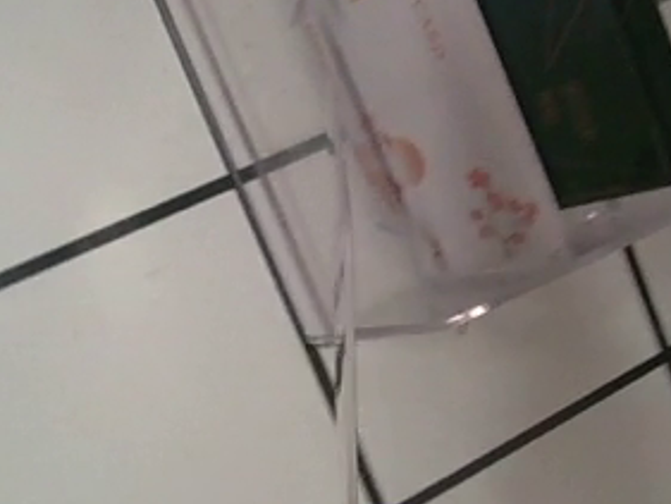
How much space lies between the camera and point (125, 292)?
0.23 m

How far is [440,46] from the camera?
210 mm

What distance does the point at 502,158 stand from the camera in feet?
0.69

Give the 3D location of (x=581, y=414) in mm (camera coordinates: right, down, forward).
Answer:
(72, 47, 276)

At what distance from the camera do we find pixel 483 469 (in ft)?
0.87

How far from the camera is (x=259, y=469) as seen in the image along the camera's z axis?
9.64 inches

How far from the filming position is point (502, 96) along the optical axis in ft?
0.67

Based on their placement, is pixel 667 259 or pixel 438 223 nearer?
pixel 438 223

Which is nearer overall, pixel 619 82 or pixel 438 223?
pixel 619 82

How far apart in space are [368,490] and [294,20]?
12.6 cm

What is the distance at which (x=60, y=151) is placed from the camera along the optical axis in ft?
0.75

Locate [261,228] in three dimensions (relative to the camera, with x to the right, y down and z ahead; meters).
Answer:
(-0.019, -0.006, 0.243)

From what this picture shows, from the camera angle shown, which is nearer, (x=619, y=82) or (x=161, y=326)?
(x=619, y=82)

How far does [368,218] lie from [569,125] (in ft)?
0.19

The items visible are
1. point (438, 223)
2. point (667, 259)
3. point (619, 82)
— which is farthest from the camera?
point (667, 259)

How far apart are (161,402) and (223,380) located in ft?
0.05

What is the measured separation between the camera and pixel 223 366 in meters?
0.24

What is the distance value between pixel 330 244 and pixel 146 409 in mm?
62

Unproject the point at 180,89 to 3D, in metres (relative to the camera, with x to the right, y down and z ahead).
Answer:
(-0.039, -0.041, 0.236)

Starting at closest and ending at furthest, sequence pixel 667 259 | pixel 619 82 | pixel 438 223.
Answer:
pixel 619 82 < pixel 438 223 < pixel 667 259

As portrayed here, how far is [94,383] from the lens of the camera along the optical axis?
0.23 meters

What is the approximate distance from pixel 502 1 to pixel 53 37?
0.352 ft

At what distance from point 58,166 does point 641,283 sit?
6.68 inches
